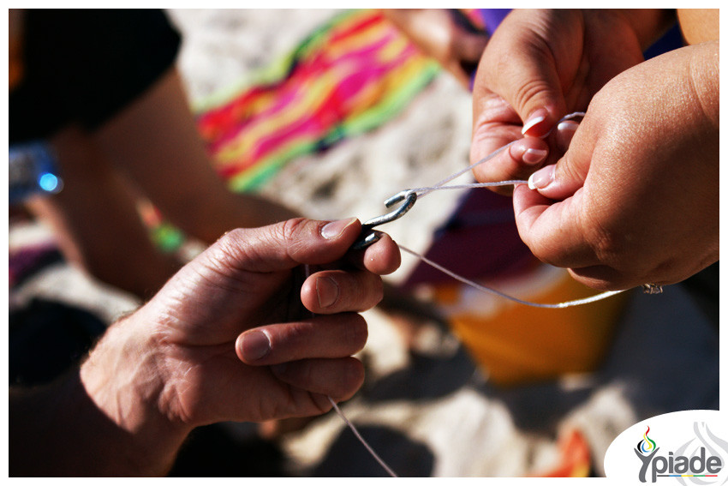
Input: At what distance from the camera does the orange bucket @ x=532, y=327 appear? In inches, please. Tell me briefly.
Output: 45in.
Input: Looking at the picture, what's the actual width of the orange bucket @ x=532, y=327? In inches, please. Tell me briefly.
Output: 9in wide.
